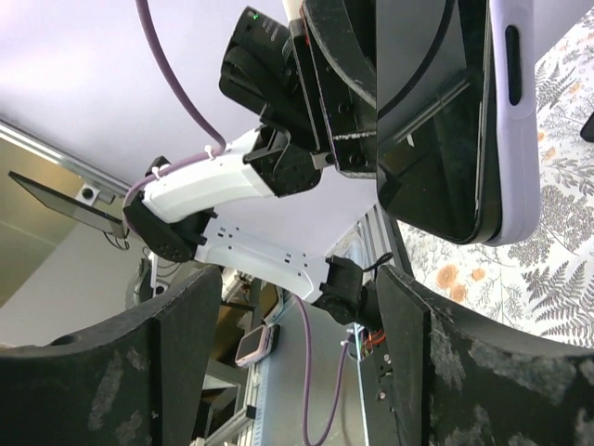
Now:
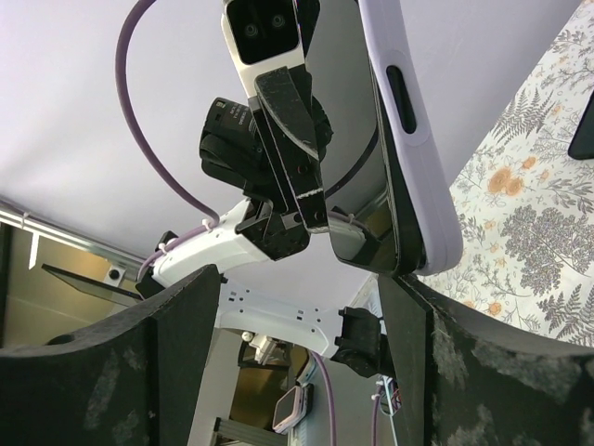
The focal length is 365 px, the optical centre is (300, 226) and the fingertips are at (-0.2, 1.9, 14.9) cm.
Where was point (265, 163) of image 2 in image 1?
[293, 91]
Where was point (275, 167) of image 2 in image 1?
[311, 102]
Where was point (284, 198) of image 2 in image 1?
[316, 136]
